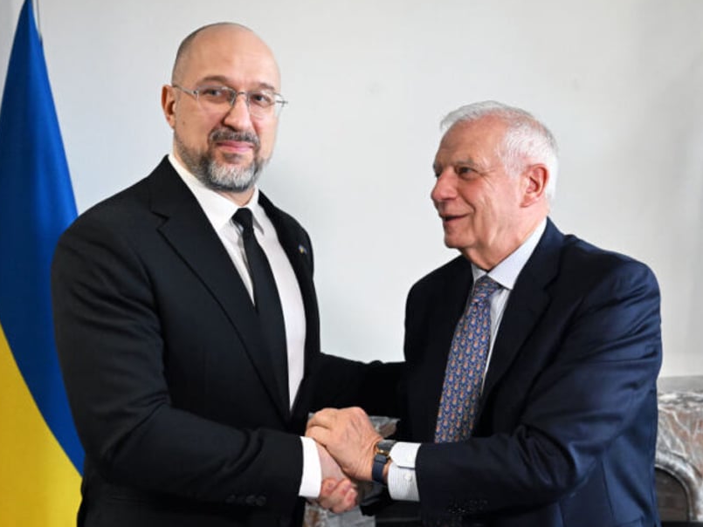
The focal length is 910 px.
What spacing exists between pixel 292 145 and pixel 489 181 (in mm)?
1440

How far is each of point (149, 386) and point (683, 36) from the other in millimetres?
2987

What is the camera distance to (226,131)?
206cm

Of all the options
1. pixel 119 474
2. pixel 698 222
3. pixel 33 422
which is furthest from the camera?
pixel 698 222

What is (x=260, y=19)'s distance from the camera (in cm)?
333

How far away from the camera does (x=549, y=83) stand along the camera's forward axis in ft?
12.3

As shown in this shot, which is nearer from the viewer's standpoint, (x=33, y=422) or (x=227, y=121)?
(x=227, y=121)

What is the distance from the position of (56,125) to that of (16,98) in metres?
0.14

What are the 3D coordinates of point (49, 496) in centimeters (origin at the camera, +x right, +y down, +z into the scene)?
(-88, 68, 267)

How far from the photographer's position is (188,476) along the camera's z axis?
5.92ft

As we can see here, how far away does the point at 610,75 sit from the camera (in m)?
3.81

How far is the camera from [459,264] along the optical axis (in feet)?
7.67

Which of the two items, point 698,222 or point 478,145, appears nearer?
point 478,145

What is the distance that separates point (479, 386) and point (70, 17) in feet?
6.64

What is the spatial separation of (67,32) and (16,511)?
1593mm

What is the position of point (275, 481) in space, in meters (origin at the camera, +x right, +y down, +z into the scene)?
(-0.15, 0.44, 1.86)

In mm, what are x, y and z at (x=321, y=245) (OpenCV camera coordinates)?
(-114, -68, 3493)

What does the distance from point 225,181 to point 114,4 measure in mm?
1439

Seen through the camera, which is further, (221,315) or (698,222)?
(698,222)

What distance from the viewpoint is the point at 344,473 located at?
80.2 inches

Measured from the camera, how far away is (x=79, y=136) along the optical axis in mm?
3176

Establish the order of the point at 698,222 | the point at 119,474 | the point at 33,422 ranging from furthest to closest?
the point at 698,222
the point at 33,422
the point at 119,474

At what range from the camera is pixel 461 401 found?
79.9 inches
